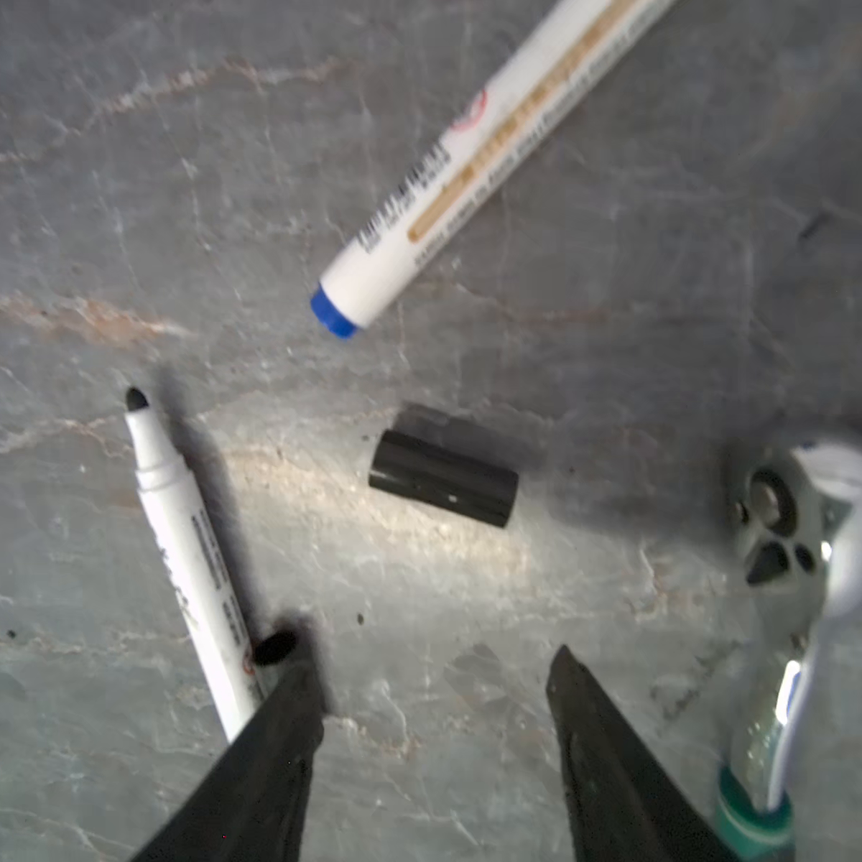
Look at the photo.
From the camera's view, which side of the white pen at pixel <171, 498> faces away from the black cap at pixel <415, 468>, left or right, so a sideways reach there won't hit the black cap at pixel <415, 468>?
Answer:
left
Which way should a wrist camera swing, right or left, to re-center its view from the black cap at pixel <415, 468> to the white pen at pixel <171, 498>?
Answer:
left
